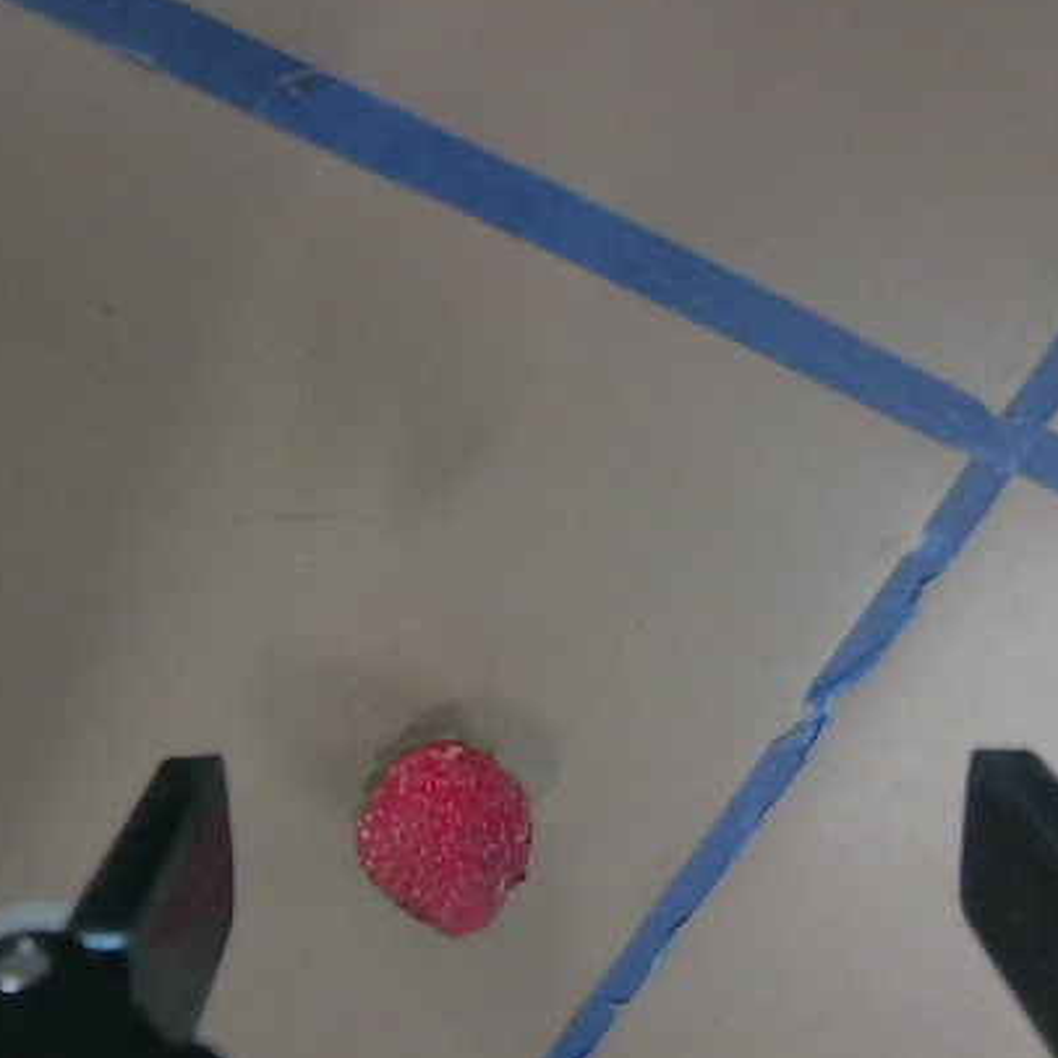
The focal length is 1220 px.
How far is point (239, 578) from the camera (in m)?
0.205
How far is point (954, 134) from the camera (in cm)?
19.1
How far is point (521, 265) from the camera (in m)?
0.189
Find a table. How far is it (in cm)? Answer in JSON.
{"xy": [40, 330], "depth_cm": 18.1}
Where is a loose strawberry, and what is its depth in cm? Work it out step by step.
Pixel: (448, 834)
Edge pixels: (374, 774), (515, 887)
Span in the image = sqrt((515 - 374)^2 + (887 - 774)^2) = 181 px
True span ≈ 3.2 cm
Depth = focal length * true span / span in the image = 1220 * 3.2 / 181 = 21.6 cm
